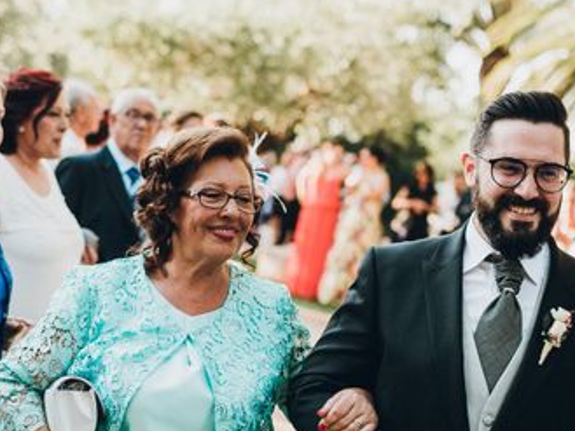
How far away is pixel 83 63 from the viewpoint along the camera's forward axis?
77.7 feet

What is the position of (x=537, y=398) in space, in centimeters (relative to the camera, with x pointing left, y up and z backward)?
(-62, -46, -261)

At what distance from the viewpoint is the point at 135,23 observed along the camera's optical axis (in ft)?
77.0

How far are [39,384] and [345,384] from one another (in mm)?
823

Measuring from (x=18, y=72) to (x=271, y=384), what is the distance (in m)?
2.83

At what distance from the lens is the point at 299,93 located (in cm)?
2505

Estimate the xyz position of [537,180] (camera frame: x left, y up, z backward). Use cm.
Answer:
(-65, 9, -275)

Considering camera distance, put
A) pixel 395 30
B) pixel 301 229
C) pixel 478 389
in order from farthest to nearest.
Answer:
pixel 395 30 > pixel 301 229 > pixel 478 389

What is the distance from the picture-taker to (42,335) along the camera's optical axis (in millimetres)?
2860

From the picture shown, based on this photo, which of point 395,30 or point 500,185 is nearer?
point 500,185

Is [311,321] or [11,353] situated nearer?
[11,353]

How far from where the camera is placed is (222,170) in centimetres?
302

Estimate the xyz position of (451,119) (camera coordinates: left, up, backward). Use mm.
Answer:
(-4444, 2589, -28787)

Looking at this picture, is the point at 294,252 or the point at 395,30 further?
the point at 395,30

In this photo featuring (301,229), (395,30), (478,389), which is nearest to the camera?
(478,389)

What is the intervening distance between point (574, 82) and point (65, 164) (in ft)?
46.9

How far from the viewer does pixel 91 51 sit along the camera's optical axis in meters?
23.7

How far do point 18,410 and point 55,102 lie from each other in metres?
2.50

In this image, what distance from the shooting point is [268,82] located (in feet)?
79.6

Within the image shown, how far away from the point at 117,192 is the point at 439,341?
3877 millimetres

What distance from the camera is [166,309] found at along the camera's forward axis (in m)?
2.95

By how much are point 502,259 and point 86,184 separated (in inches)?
153

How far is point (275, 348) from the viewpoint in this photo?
301 cm
